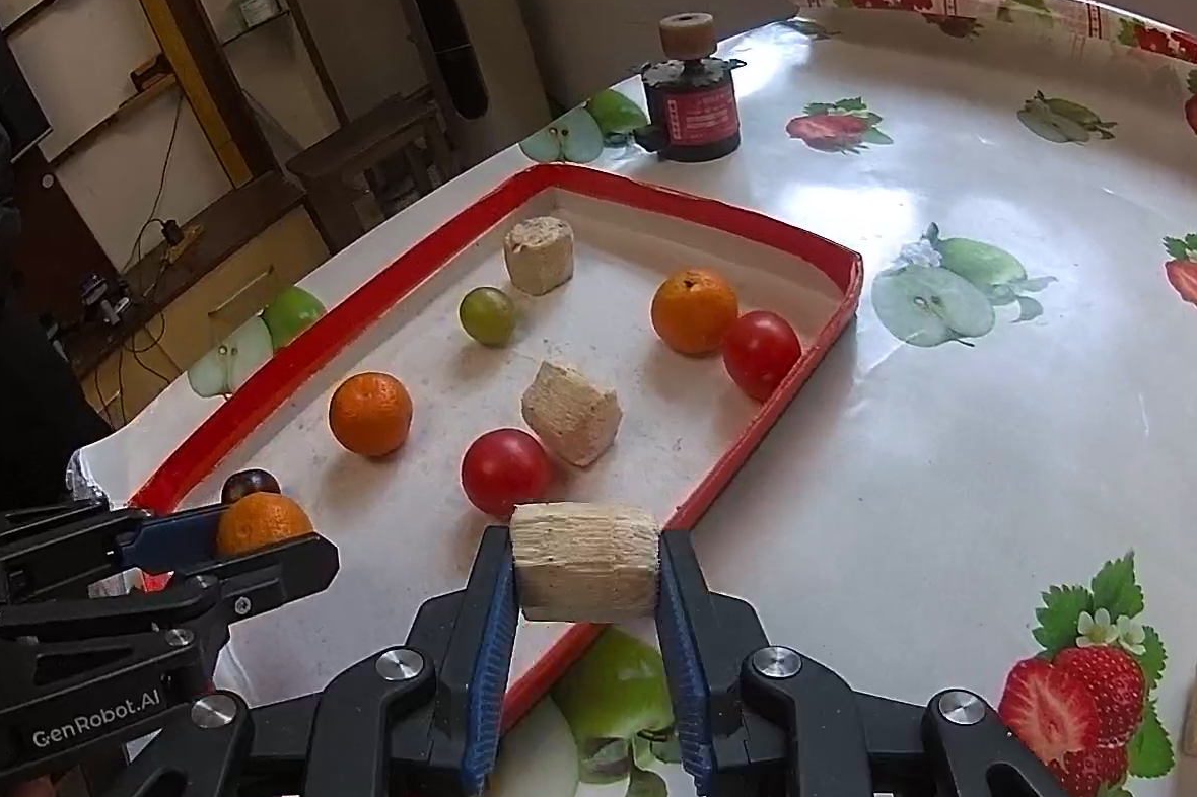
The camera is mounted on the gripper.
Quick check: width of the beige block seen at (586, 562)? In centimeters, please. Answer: About 2.6 cm across.
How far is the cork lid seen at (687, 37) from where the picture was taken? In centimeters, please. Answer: About 31.6 cm from the camera.
